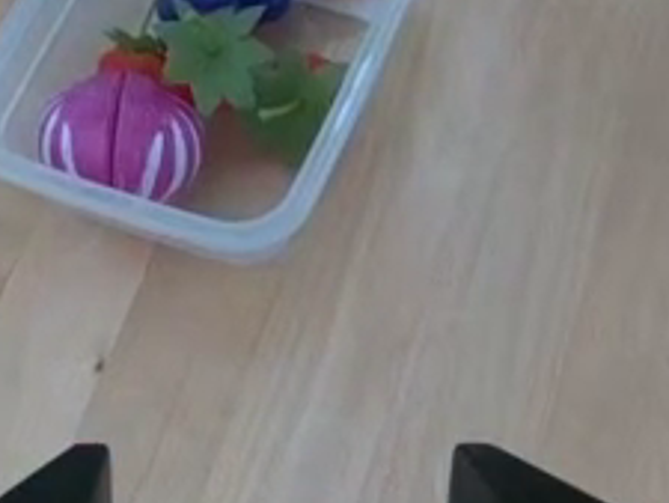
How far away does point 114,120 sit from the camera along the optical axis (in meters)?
0.302

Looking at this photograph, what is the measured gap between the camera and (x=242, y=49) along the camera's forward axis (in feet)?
1.057

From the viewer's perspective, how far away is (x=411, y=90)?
0.362 m

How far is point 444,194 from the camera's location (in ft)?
1.122

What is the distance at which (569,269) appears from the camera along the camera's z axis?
0.328 meters

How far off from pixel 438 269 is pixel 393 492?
0.253 feet

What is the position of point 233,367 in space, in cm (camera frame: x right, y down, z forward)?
(-3.4, 3.8, 31.5)

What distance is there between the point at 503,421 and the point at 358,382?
4.6cm

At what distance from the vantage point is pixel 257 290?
32.7 centimetres

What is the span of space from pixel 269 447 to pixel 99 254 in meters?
0.094

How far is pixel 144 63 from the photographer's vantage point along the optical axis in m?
0.331

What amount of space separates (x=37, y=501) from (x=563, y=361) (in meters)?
0.249

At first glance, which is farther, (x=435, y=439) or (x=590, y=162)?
(x=590, y=162)

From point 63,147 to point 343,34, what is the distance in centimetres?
12.2

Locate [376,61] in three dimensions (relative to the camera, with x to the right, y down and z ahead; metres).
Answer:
(0.011, -0.059, 0.313)

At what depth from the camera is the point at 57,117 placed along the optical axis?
30.3 centimetres

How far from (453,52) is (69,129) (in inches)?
5.79

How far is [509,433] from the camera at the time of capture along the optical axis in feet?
0.995

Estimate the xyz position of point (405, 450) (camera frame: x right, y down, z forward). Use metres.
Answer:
(0.021, 0.062, 0.301)
